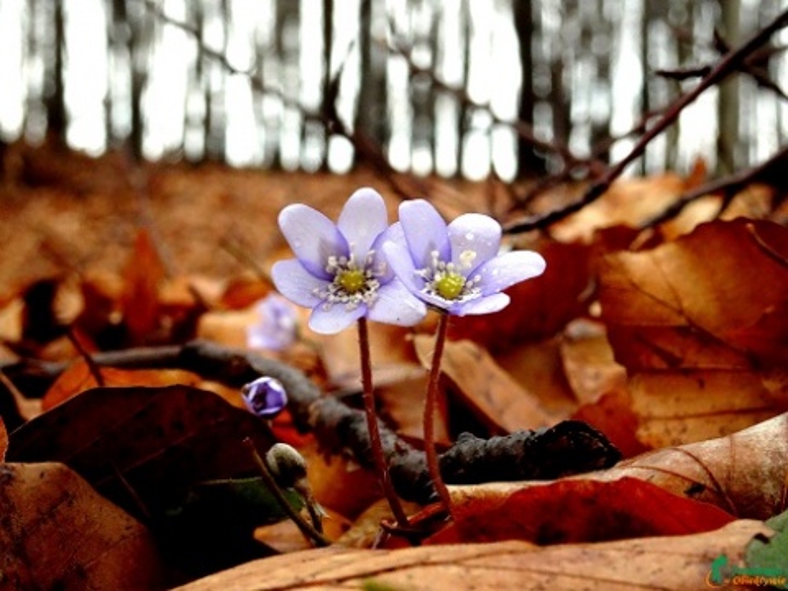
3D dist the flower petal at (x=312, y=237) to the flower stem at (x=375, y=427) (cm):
3.5
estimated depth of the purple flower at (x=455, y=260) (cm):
23.2
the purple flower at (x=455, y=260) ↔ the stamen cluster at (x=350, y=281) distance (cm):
1.8
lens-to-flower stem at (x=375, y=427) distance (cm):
23.7
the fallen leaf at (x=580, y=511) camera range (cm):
21.5
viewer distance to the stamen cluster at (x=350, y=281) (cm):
23.4
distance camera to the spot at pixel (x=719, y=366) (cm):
30.8
